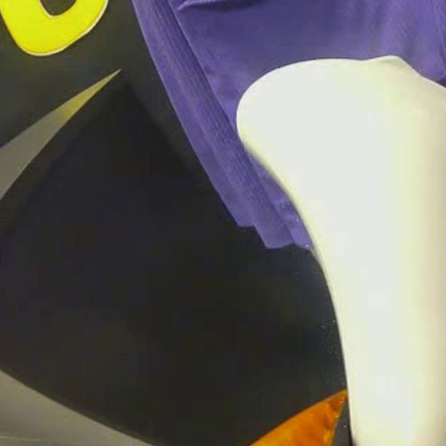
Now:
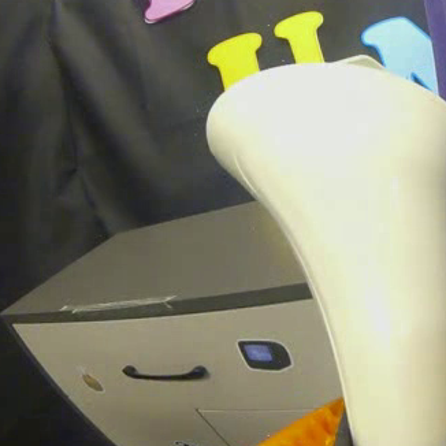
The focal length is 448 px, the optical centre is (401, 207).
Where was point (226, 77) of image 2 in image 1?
[3, 7]
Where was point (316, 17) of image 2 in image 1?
out of view
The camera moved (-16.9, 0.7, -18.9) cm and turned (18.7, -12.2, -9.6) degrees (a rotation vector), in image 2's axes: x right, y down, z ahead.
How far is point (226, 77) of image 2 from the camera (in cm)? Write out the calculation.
In image 1: (3, 7)
Lens distortion: too large to triangulate
Estimated depth ≈ 102.4 cm
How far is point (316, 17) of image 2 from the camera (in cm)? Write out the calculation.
In image 1: out of view, so can't triangulate
Estimated depth ≈ 99.8 cm
